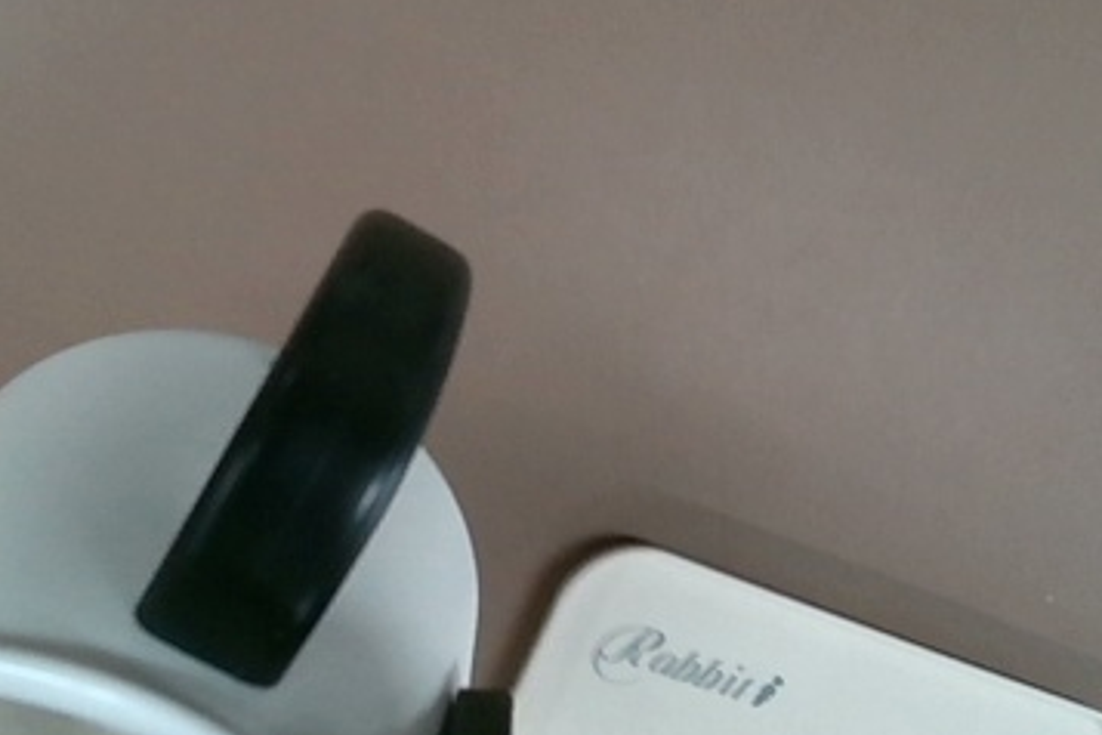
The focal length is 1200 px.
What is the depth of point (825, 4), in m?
0.46
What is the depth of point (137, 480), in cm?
12.9
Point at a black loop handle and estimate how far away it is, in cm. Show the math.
Position in the image: (310, 474)
Edges: (202, 660), (440, 241)
Apparent size = sqrt((440 - 202)^2 + (660 - 241)^2) = 482 px
True size ≈ 4.3 cm
Depth = focal length * true size / apparent size = 1200 * 4.3 / 482 = 10.7 cm
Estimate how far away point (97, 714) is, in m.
0.10
